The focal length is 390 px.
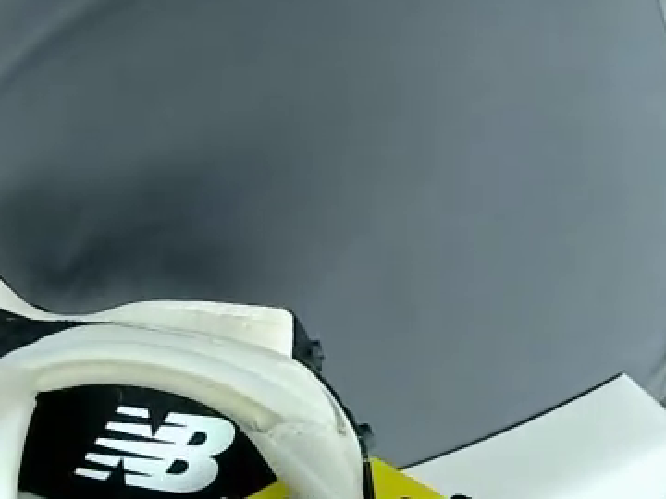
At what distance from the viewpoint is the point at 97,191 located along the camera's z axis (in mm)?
269

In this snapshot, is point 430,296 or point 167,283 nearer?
point 167,283

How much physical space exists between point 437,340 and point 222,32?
0.313m

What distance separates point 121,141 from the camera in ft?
0.859

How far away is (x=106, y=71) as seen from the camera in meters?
0.244

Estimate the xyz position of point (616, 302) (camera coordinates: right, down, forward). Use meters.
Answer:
(0.316, 0.046, 0.350)

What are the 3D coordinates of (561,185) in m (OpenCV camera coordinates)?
(0.203, -0.065, 0.307)

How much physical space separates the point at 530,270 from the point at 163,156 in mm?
324

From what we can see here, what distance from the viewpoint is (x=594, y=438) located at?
1.029 ft

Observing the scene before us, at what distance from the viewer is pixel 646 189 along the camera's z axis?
316 millimetres

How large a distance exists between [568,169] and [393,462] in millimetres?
351

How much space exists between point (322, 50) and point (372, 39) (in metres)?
0.038

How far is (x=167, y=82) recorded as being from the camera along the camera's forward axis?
255mm

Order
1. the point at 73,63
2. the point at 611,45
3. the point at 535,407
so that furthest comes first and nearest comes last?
1. the point at 535,407
2. the point at 611,45
3. the point at 73,63

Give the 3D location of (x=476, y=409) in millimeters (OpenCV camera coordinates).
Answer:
(151, 165, 365)

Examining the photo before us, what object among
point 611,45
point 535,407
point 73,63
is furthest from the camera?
point 535,407

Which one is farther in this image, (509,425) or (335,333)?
(509,425)

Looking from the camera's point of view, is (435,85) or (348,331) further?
(348,331)

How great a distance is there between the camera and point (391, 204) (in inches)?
11.75

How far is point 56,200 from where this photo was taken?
0.265 meters

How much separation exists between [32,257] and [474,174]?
386 mm

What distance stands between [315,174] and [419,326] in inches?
6.17

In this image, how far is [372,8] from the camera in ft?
0.838
